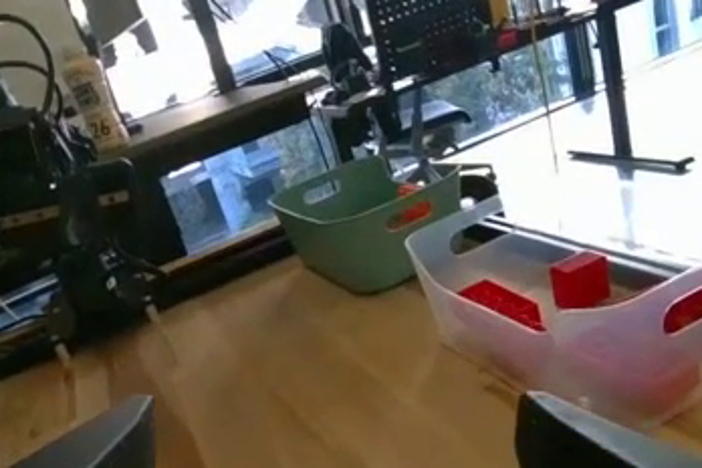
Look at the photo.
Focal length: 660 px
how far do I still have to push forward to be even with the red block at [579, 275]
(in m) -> About 0.326 meters, forward only.
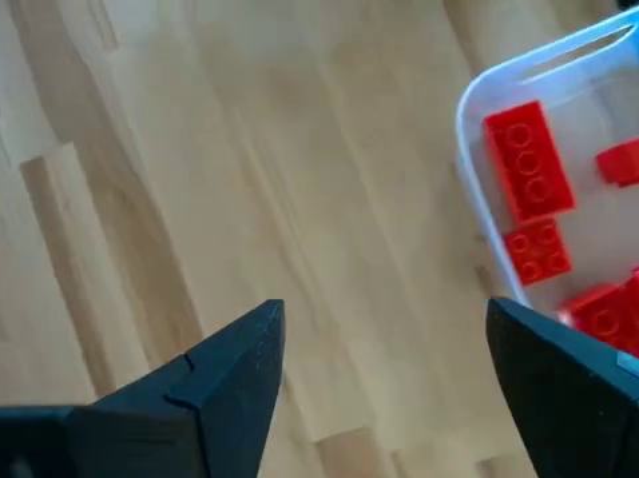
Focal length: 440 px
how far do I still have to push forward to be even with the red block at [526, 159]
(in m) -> About 0.147 meters, forward only.
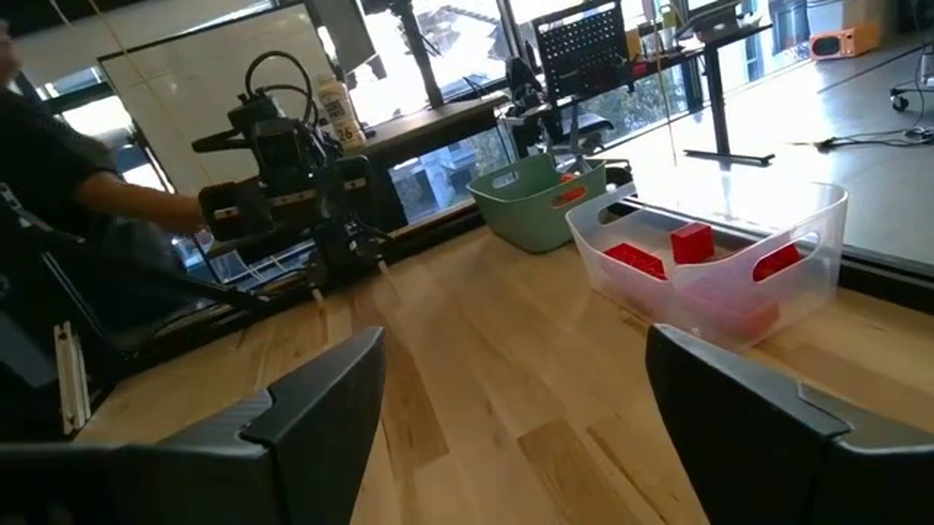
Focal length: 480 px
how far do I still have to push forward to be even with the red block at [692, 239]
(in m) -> About 0.326 meters, forward only.
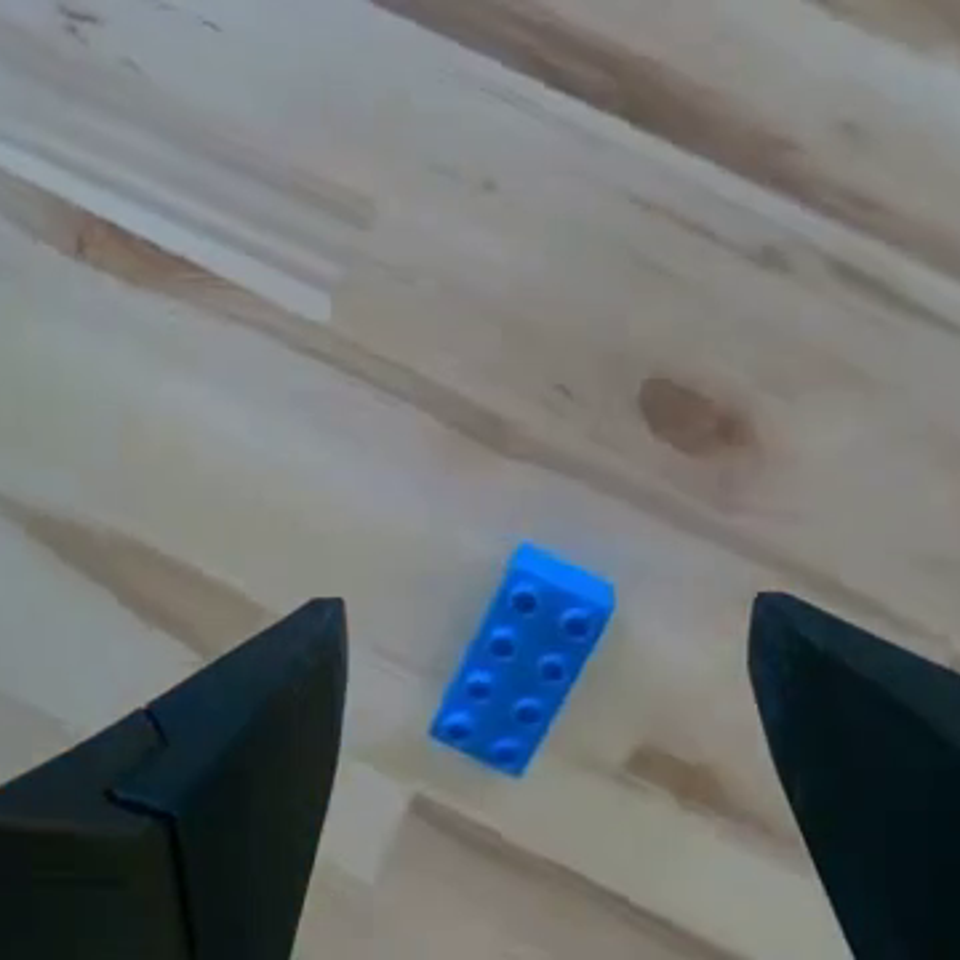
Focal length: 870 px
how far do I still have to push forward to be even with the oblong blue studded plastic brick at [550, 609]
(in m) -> About 0.125 meters, forward only.
